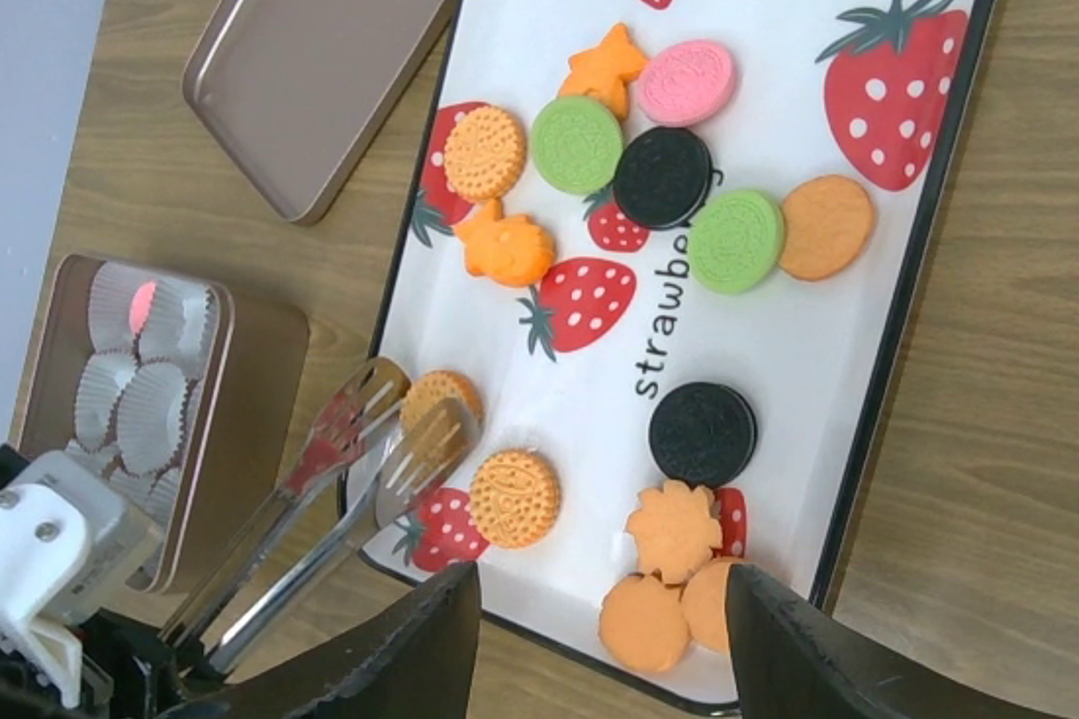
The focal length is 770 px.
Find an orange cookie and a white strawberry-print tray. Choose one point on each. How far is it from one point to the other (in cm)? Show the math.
Orange cookie: at (645, 633), depth: about 32.6 cm
White strawberry-print tray: at (570, 357), depth: about 37.2 cm
Difference in the image plane: about 12.8 cm
Depth difference = 37.2 - 32.6 = 4.6 cm
Straight-line distance = sqrt(difference in the image plane^2 + depth difference^2) = sqrt(12.8^2 + 4.6^2) = 13.6 cm
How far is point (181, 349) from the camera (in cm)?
48.4
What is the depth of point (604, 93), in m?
0.356
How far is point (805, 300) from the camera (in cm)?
31.8
